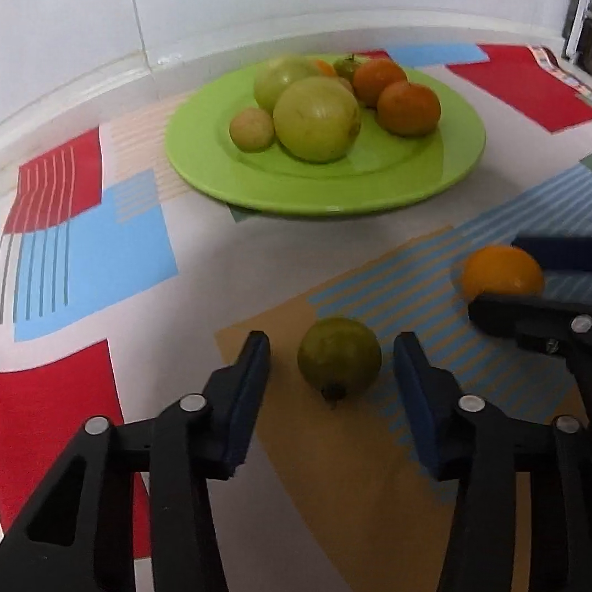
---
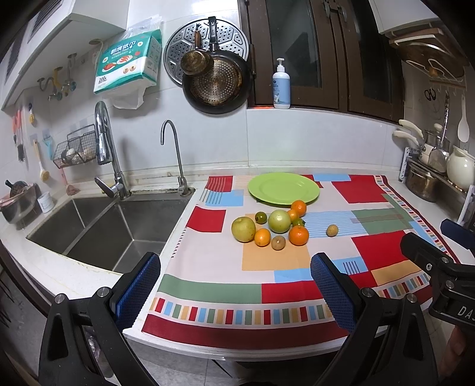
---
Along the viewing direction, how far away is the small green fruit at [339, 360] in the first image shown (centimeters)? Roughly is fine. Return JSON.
{"result_cm": 10}
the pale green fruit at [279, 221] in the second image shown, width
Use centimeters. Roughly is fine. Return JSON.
{"result_cm": 5}
